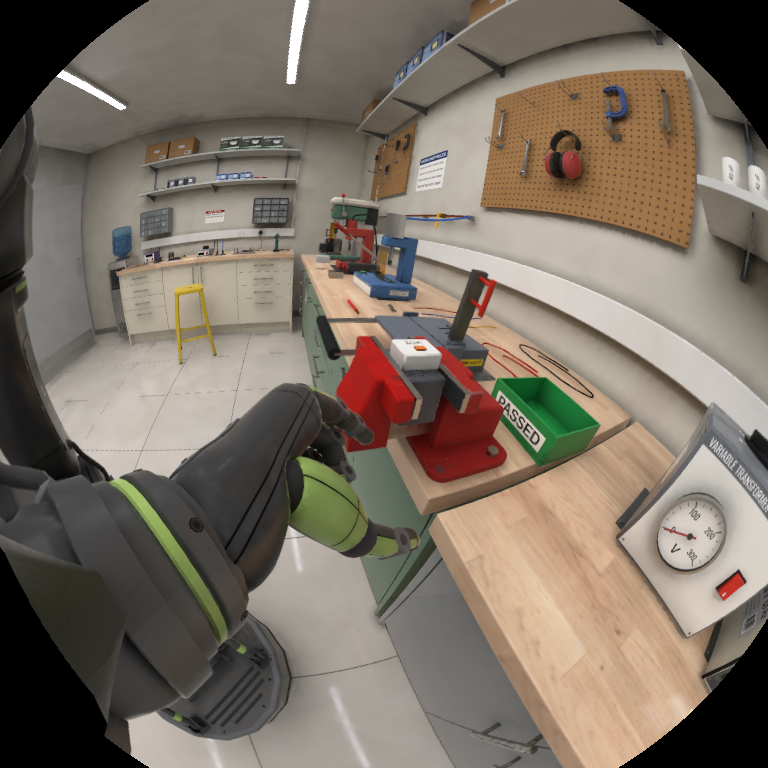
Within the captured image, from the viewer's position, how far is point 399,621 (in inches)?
20.29

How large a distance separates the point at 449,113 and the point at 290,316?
2.366 meters

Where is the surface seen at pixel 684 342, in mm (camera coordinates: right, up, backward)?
(693, 96, -340)

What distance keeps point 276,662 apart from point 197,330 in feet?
9.815

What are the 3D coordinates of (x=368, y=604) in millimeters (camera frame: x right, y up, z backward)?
(-59, -843, -797)

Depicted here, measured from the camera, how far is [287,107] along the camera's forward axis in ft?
5.393

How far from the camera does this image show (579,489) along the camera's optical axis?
0.310 meters

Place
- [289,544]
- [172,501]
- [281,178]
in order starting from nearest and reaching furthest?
[172,501], [289,544], [281,178]

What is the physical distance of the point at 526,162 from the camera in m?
0.687

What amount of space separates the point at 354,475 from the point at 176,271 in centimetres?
297.8

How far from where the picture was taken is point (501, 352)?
73.1cm

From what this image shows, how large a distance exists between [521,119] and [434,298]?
3.119 feet

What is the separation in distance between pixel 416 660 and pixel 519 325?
113.3 cm

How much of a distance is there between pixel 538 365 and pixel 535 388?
10.26 inches

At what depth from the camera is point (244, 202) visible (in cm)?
233.8

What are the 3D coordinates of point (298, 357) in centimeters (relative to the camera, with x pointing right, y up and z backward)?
(-78.0, 24.2, -238.3)

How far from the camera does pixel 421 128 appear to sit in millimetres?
1321

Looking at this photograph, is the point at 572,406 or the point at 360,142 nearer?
the point at 572,406

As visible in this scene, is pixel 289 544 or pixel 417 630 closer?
pixel 417 630

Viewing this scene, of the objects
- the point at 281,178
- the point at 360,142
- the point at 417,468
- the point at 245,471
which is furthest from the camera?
the point at 360,142

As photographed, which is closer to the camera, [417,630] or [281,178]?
[417,630]

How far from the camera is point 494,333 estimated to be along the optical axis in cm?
88.3

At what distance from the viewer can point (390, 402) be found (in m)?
0.243
